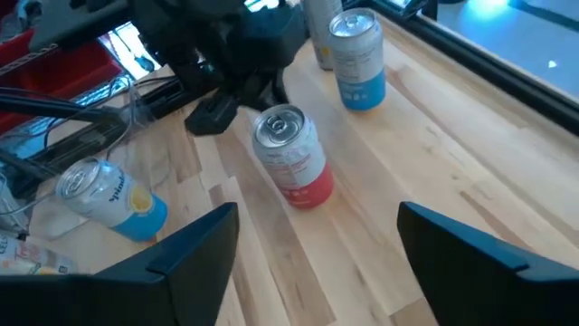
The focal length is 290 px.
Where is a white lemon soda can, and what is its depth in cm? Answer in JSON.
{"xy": [99, 191], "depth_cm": 32.2}
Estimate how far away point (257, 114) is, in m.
0.488
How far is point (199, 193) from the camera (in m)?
0.426
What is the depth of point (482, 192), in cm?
31.1
